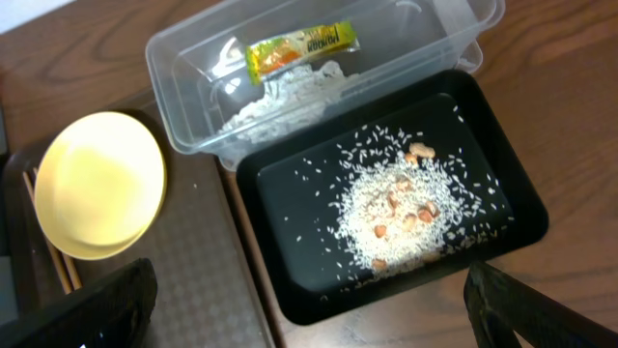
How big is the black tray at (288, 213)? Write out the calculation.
Real size ≈ 27.6 cm
Edge pixels: (258, 242), (511, 149)
Size in the image = √((511 − 258)² + (242 − 149)²) = 270 px
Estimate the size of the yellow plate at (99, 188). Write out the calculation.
Real size ≈ 18.7 cm
Edge pixels: (47, 238), (151, 134)
Size in the image = √((151 − 47)² + (238 − 134)²) = 147 px
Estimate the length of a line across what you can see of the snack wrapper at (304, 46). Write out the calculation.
Real size ≈ 13.2 cm
Edge pixels: (247, 66), (352, 30)
Size in the image = √((352 − 247)² + (66 − 30)²) = 111 px
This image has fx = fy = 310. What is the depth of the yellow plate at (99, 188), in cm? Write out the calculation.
Distance = focal length × real size / size in the image = 310 × 18.7 / 147 = 39.4 cm
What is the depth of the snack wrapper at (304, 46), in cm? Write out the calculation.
Distance = focal length × real size / size in the image = 310 × 13.2 / 111 = 36.9 cm
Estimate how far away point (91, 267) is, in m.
0.397
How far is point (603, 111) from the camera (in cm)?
33.0
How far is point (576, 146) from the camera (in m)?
0.329
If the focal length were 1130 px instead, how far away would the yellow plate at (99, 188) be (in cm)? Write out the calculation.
Distance = focal length × real size / size in the image = 1130 × 18.7 / 147 = 143.7 cm
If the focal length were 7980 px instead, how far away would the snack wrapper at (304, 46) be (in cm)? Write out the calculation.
Distance = focal length × real size / size in the image = 7980 × 13.2 / 111 = 949.0 cm
